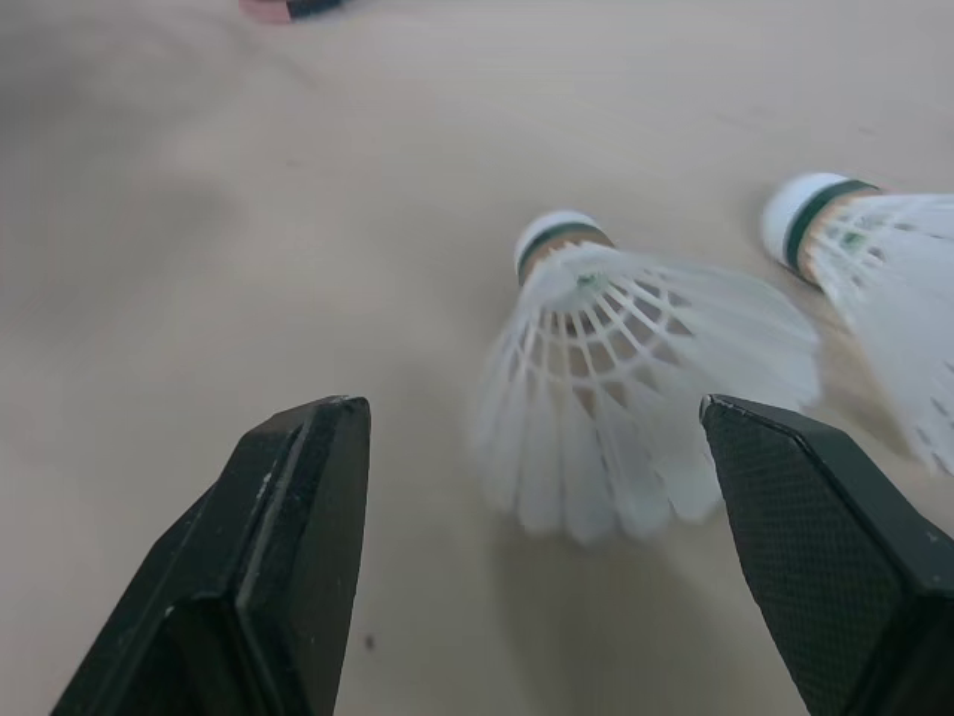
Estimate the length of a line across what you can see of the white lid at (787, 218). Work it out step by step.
True size: about 2.4 cm
Opposite edges: (766, 248), (820, 174)
Apparent size = sqrt((820 - 766)^2 + (248 - 174)^2) = 92 px
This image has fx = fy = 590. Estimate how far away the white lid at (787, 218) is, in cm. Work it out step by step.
Distance = focal length * true size / apparent size = 590 * 2.4 / 92 = 15.4 cm
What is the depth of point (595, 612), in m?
0.104
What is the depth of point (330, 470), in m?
0.073
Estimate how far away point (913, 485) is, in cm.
11.8
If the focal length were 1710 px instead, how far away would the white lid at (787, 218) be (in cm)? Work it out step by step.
Distance = focal length * true size / apparent size = 1710 * 2.4 / 92 = 44.6 cm
